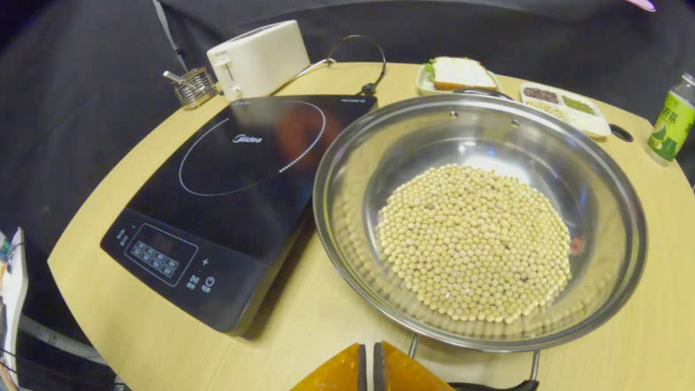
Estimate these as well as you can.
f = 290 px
The distance between the lens and the white toaster seen at <260, 59> is 49.0 centimeters.
From where the picture was taken, the wide steel pot seen at <417, 141> is about 30.0 centimeters away.
The range from the camera to the point at <175, 293> is 20.0 centimeters.
The black induction cooktop seen at <238, 174> is at a depth of 29.7 centimeters.
Of the sandwich plate seen at <461, 71> and the point at <193, 277>, the lower depth value goes to the point at <193, 277>.
The range from the camera to the point at <432, 219> is 26.0 centimeters.
A straight line from the wide steel pot seen at <417, 141> to the sandwich plate seen at <461, 71> would be 27.9 centimeters long.
distance from the black induction cooktop seen at <238, 174> to the white toaster seen at <260, 59> is roughly 34.5 centimeters
